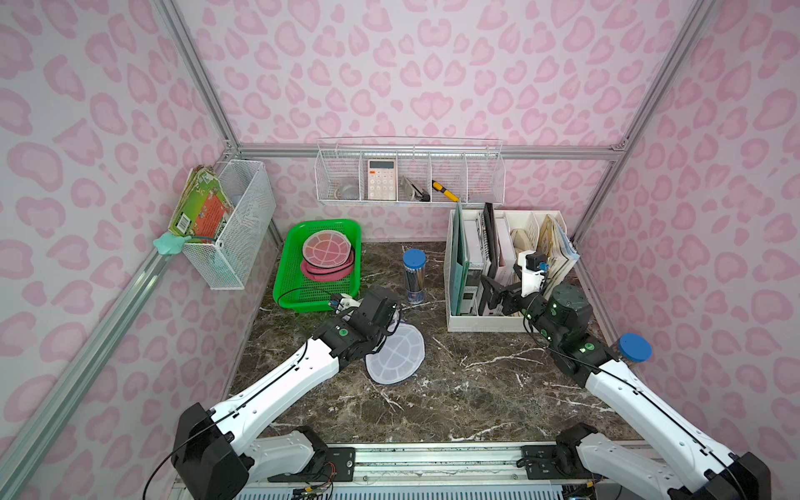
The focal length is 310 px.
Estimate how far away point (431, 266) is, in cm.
114.9
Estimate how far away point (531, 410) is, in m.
0.828
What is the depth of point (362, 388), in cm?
87.0
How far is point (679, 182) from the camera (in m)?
0.808
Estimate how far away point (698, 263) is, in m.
0.758
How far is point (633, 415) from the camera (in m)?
0.475
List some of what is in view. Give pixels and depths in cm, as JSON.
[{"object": "green folder", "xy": [459, 265], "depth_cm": 74.8}, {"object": "pink mesh laundry bag", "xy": [328, 255], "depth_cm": 114.4}, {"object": "white calculator", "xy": [381, 174], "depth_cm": 96.1}, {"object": "clear tape roll", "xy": [350, 191], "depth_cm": 95.1}, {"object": "blue lid jar", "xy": [632, 346], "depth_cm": 72.8}, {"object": "yellow black utility knife", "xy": [435, 185], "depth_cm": 100.6}]
